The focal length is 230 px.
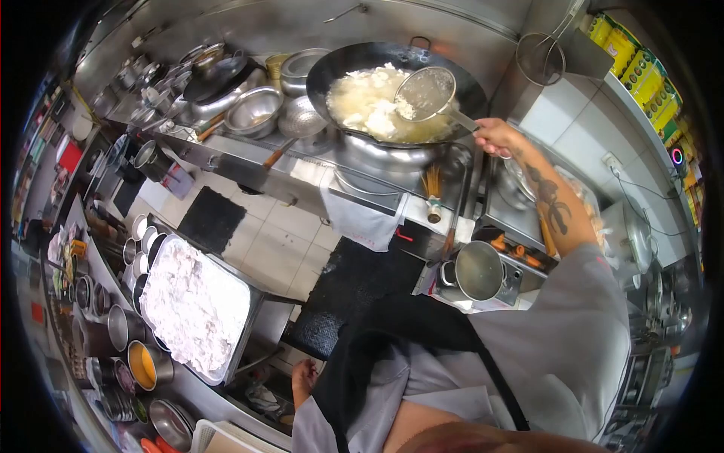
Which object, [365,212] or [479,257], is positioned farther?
[479,257]

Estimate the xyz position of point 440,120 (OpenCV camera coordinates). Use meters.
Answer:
(0.291, -0.420, 0.774)

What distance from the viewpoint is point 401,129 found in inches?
29.12

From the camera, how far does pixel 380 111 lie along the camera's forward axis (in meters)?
0.717

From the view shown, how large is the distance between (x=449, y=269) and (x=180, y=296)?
1018mm

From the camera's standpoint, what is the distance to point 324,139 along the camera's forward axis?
3.272ft

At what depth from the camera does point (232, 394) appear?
686 mm

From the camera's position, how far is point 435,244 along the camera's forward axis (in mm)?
1477

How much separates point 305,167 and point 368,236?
441mm

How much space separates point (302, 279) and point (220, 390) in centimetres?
96.7

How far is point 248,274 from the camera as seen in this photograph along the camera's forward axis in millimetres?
1470

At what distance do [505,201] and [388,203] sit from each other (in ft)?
1.561

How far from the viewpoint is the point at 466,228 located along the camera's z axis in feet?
2.560

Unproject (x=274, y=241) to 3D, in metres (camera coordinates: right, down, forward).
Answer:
(-0.644, 0.078, 1.571)

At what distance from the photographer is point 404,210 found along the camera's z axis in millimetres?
796

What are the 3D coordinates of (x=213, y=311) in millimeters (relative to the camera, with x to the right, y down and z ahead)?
(-439, 233, 539)

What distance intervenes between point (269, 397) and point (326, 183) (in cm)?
90.3

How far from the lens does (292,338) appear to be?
4.309 feet

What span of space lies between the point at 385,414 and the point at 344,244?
4.663 feet
